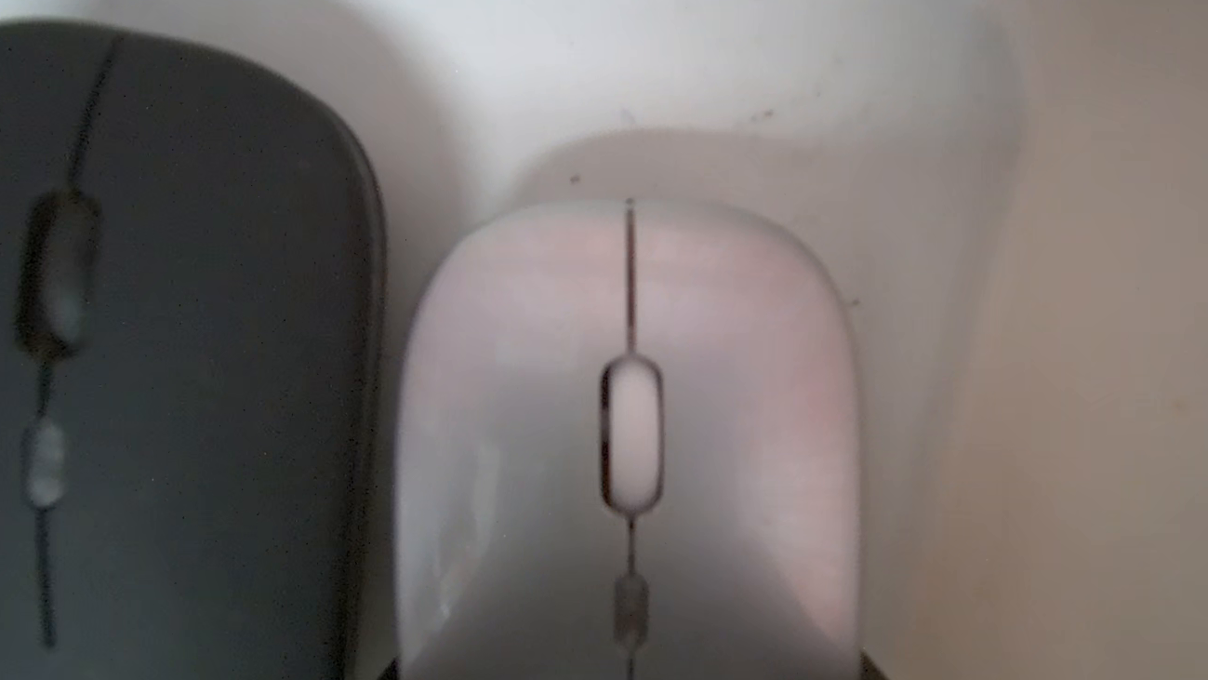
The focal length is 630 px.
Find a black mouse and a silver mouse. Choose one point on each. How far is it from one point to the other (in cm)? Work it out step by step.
Black mouse: at (109, 244), depth ~ 6.8 cm
Silver mouse: at (630, 441), depth ~ 6.9 cm
Difference in the image plane ~ 6.1 cm
Depth difference = 6.9 - 6.8 = 0.1 cm
Straight-line distance = sqrt(difference in the image plane**2 + depth difference**2) = sqrt(6.1**2 + 0.1**2) = 6.1 cm
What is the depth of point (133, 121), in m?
0.069
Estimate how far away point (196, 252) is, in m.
0.070
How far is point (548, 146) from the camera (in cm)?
8.4
